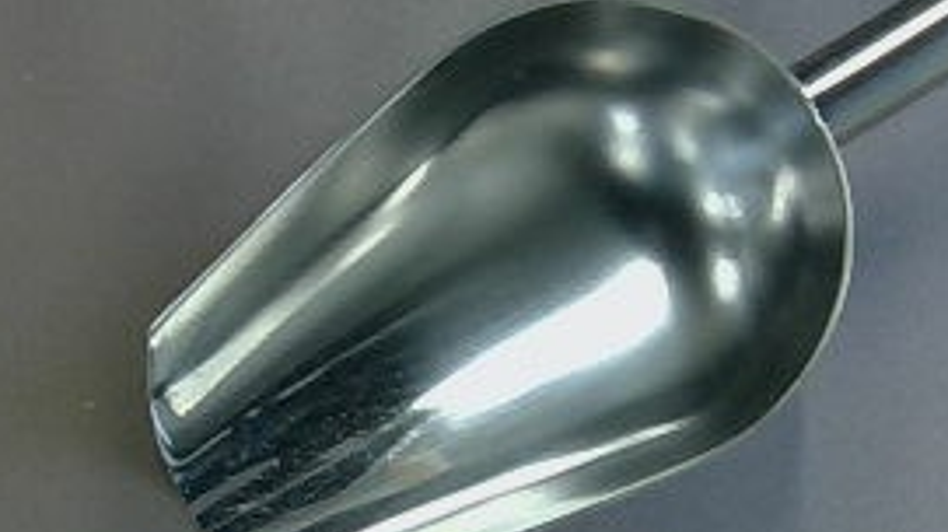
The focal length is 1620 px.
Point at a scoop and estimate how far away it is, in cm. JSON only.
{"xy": [519, 313], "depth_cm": 32.8}
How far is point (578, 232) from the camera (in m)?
0.33
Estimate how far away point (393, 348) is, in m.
0.33
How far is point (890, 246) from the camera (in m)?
0.35
